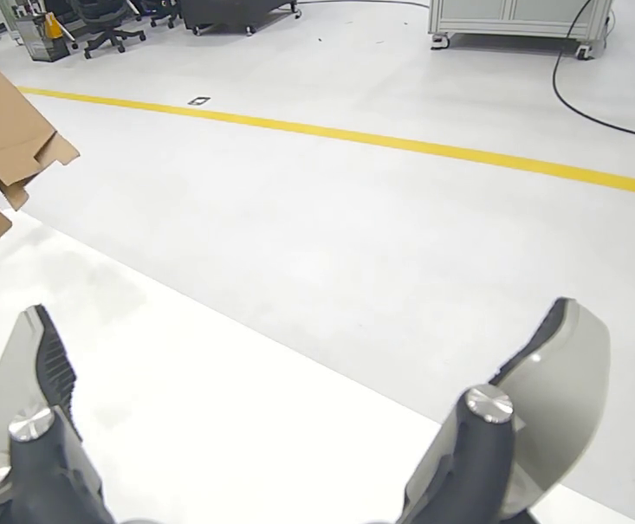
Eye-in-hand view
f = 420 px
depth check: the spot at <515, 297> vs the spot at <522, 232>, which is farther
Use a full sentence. Ranking the spot at <515, 297> and the spot at <522, 232> by depth, the farther comes out as the spot at <522, 232>.
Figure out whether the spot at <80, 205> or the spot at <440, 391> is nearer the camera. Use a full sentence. Of the spot at <440, 391> and the spot at <80, 205>, the camera is closer to the spot at <440, 391>.
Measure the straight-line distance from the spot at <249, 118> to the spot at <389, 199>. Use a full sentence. Measured point to point, the spot at <249, 118> and the spot at <389, 199> are 106 cm apart.
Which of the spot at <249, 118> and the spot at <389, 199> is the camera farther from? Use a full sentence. Looking at the spot at <249, 118> and the spot at <389, 199>, the one further back is the spot at <249, 118>.
